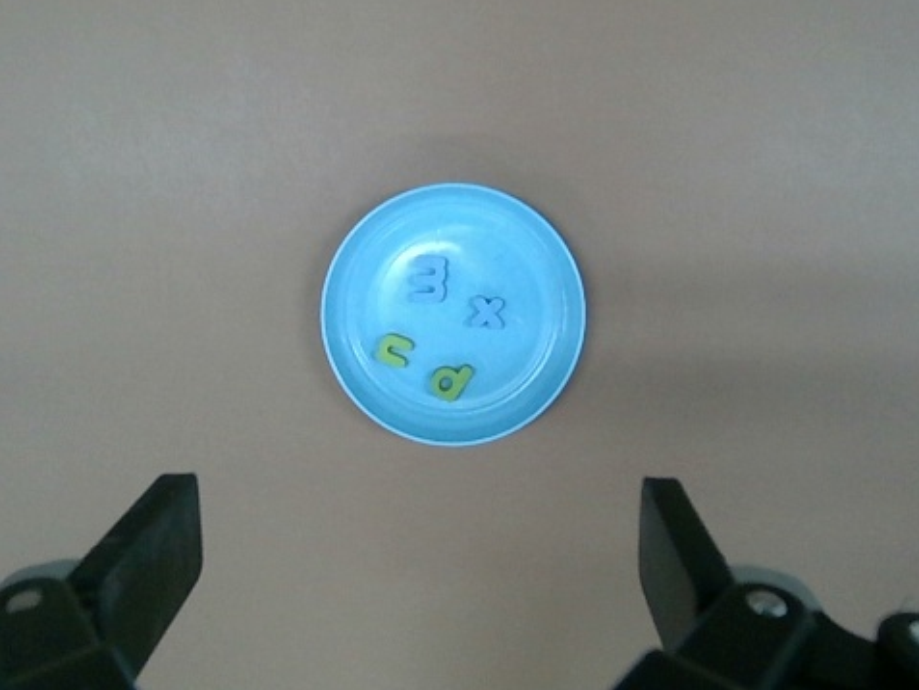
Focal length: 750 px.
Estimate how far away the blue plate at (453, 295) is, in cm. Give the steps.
Real size ≈ 19.9 cm
Opposite edges: (322, 314), (584, 314)
Apparent size = 584 - 322 = 262 px
Distance = focal length × real size / apparent size = 750 × 19.9 / 262 = 57.0 cm
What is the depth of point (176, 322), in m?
0.59
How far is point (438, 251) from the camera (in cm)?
58.3
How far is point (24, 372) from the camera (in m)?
0.59
